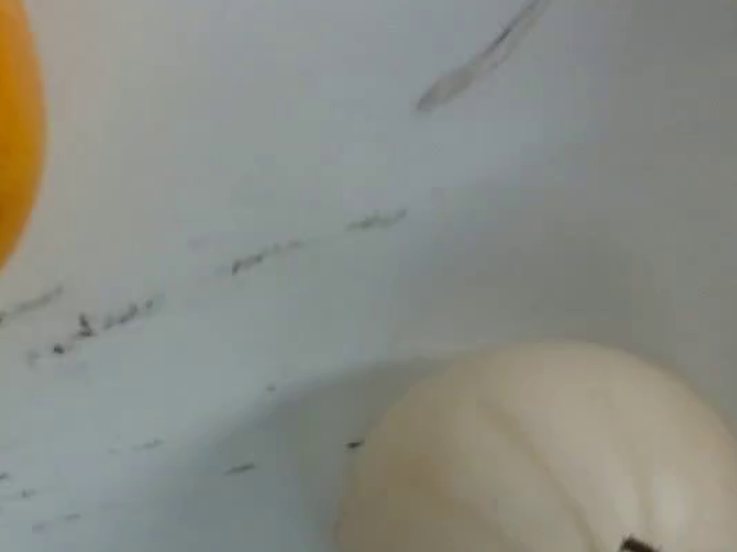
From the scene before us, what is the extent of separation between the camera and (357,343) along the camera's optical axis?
0.169 metres

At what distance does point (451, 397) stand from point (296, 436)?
21mm

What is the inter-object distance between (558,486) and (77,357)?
64 mm

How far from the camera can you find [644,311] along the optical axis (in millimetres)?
174

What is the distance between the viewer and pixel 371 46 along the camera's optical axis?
0.537 ft

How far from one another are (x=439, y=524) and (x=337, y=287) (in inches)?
1.32

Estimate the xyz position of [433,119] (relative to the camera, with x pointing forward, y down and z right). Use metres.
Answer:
(0.166, -0.020, 0.008)

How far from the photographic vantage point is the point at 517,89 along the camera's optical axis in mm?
167

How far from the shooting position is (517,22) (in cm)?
16.6

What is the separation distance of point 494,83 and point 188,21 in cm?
4.0

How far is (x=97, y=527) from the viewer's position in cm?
16.7

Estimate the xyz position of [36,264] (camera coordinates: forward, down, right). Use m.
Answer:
(0.161, -0.002, -0.043)

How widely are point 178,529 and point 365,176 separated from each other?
0.177 feet

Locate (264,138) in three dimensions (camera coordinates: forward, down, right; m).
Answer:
(0.163, -0.018, -0.013)

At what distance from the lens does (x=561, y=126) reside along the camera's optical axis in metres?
0.169

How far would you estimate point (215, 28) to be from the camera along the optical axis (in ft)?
0.526

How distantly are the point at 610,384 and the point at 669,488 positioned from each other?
15 mm

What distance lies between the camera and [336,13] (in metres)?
0.162
